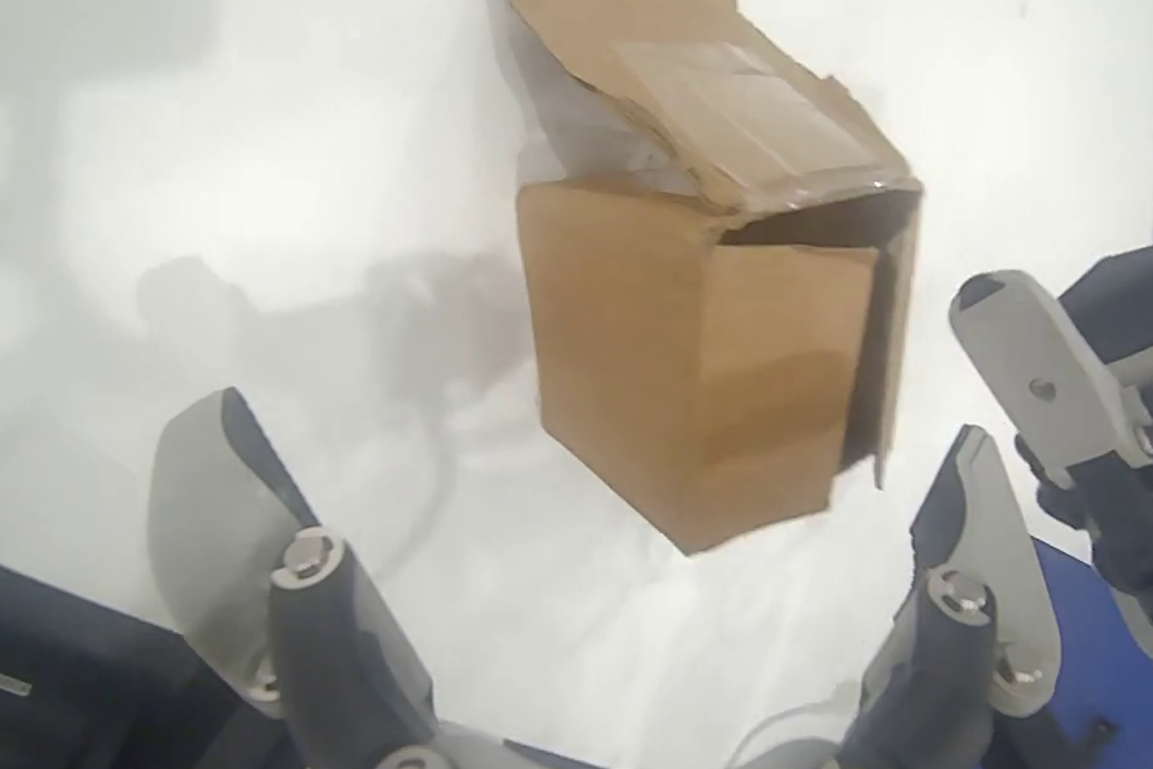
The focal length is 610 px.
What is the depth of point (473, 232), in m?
0.169
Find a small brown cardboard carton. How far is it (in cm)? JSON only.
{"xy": [721, 306], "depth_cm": 12.3}
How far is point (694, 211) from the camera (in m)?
0.123
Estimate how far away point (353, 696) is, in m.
0.069
